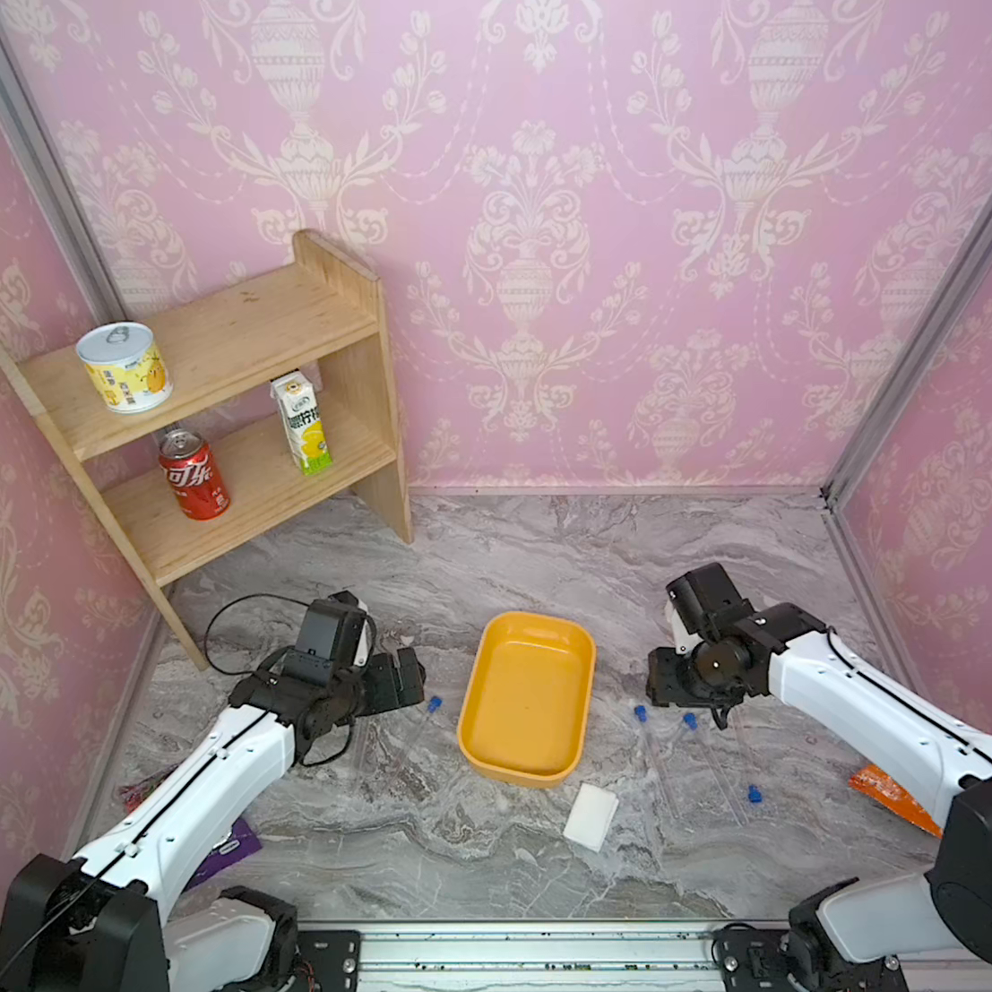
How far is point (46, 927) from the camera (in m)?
0.398
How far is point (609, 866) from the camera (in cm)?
82.5
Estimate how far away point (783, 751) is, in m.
0.918
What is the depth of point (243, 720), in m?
0.562
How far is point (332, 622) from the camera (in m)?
0.654
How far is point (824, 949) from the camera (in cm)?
65.5
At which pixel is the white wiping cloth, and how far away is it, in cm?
(593, 811), 86.3 cm
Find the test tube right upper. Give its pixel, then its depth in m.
(690, 719), 0.947 m
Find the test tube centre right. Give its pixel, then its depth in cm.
(640, 712), 94.8 cm
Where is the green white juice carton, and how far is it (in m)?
(295, 395), 0.865 m
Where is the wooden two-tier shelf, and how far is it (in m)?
(188, 426), 1.156 m
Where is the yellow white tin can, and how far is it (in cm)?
(125, 361), 67.5 cm
